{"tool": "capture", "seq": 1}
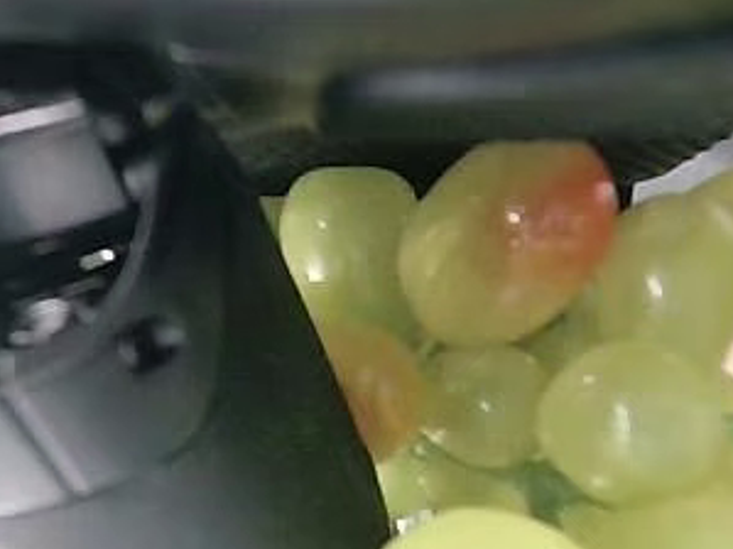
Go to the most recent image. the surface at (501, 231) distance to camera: 8.9 cm.
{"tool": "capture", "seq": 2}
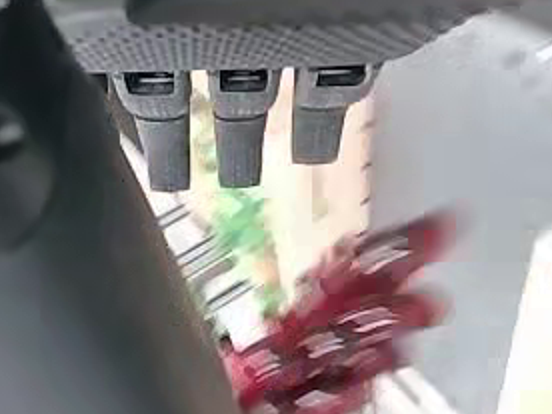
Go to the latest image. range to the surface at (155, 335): 6.3 cm.
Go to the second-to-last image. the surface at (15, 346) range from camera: 5.1 cm.
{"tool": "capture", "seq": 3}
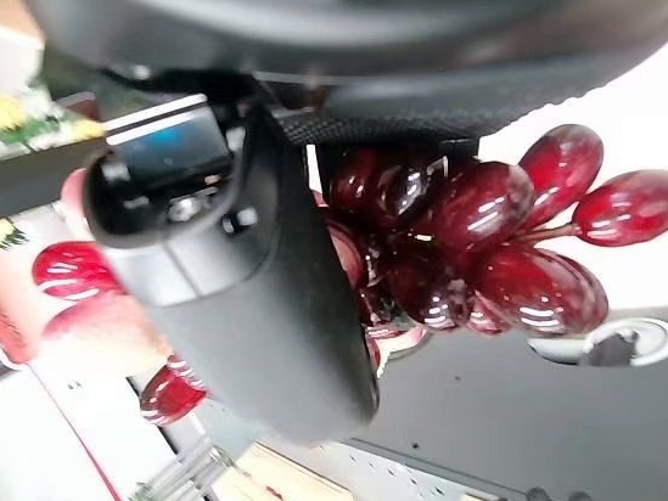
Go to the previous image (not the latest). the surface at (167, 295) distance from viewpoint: 6.6 cm.
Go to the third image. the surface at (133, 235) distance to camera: 5.0 cm.
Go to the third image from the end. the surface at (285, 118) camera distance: 6.6 cm.
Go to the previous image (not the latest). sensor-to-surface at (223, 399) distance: 7.5 cm.
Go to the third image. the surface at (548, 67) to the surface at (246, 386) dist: 6.8 cm.
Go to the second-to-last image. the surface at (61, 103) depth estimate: 5.4 cm.
